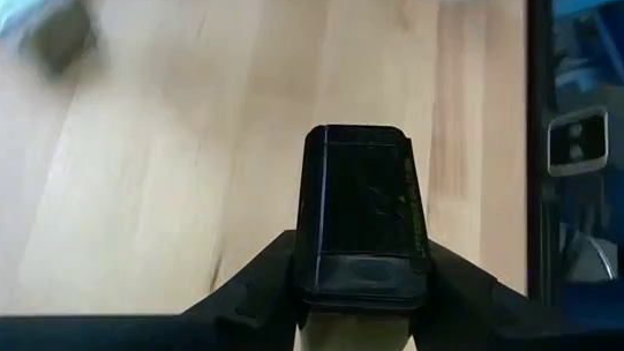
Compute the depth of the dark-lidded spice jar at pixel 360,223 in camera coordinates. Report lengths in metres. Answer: The camera is 0.083 m from the dark-lidded spice jar at pixel 360,223.
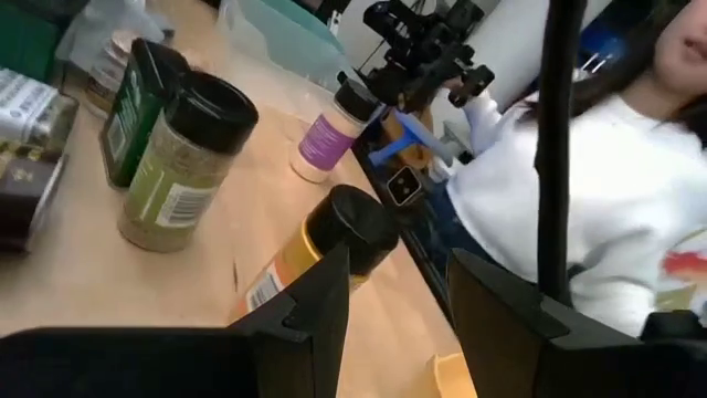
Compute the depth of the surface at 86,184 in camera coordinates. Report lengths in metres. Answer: The camera is 0.220 m from the surface at 86,184.
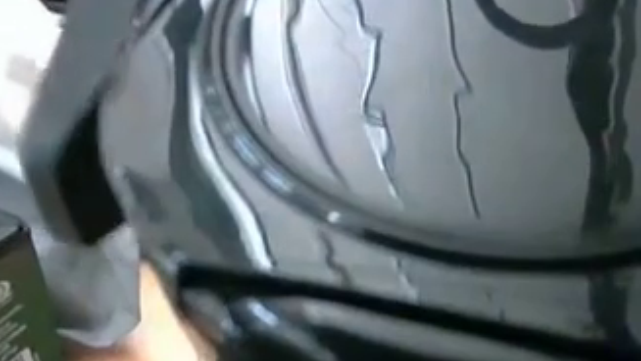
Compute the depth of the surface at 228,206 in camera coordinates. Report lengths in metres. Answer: The camera is 0.049 m from the surface at 228,206.
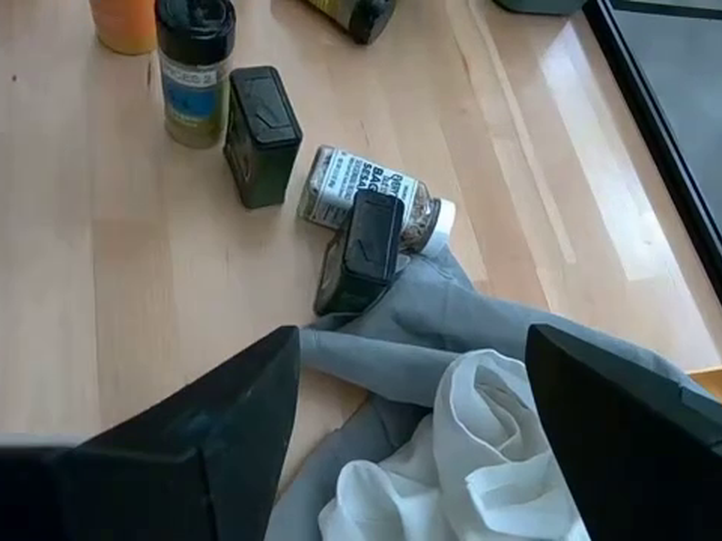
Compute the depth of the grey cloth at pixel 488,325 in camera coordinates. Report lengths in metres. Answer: The camera is 0.281 m from the grey cloth at pixel 488,325.
